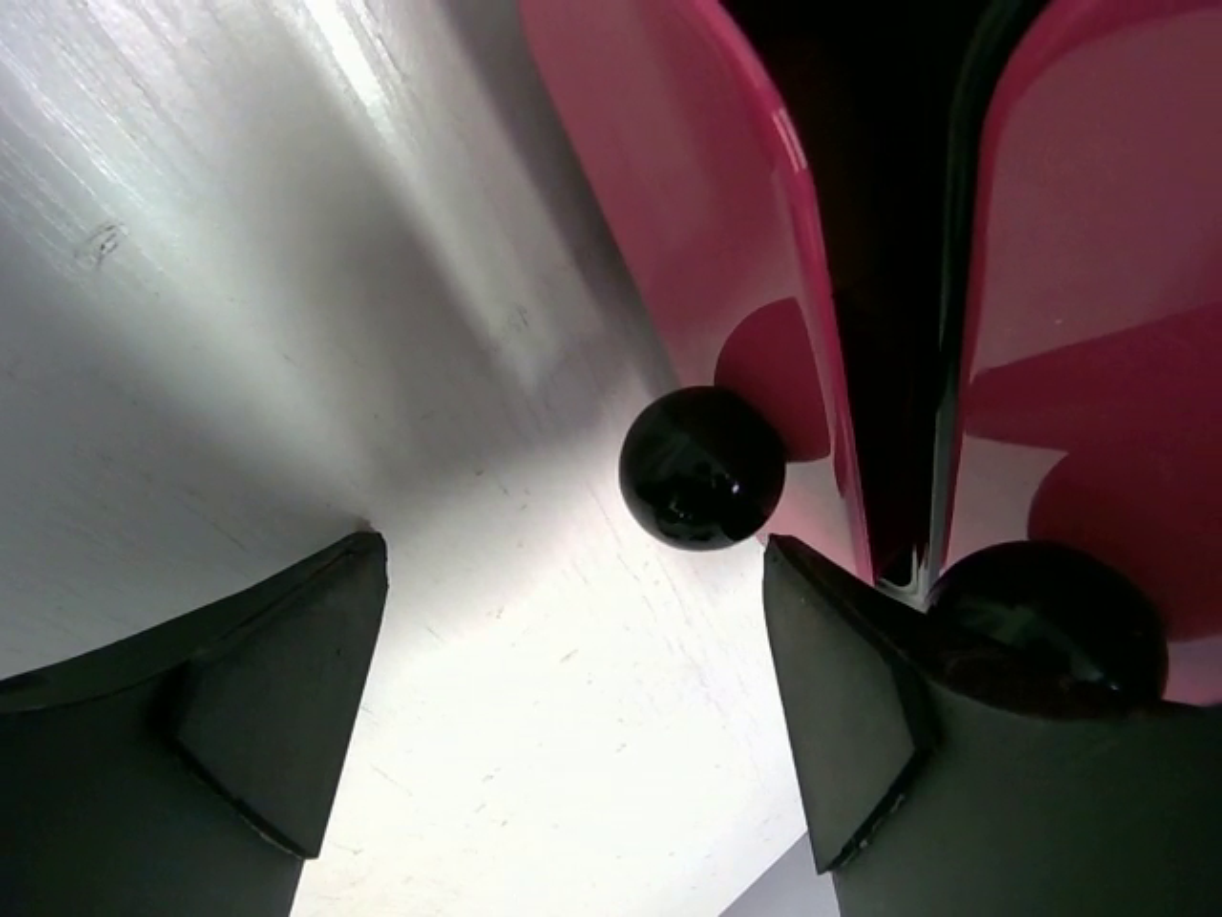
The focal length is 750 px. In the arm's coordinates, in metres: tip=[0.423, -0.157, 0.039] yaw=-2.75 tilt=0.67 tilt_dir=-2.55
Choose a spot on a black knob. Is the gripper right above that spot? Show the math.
Black knob: pixel (701, 459)
Spot straight below the gripper: (500, 478)
Offset right in the picture ≈ 0.018 m
Offset up in the picture ≈ 0.027 m
Picture right, in the arm's axes = (cos(yaw), sin(yaw)) = (cos(-2.75), sin(-2.75)) = (-0.924, -0.382)
Picture up, in the arm's axes = (-sin(yaw), cos(yaw)) = (0.382, -0.924)
Move = offset right · picture right + offset up · picture up = 0.018 · (-0.924, -0.382) + 0.027 · (0.382, -0.924) = (-0.006, -0.032) m
New position = tip + move = (0.423, -0.157) + (-0.006, -0.032) = (0.417, -0.189) m
Distance to move = √((-0.006)² + (-0.032)²) = 0.033 m
Lined up (within 0.02 m)? 0.033 ≥ 0.02, so no
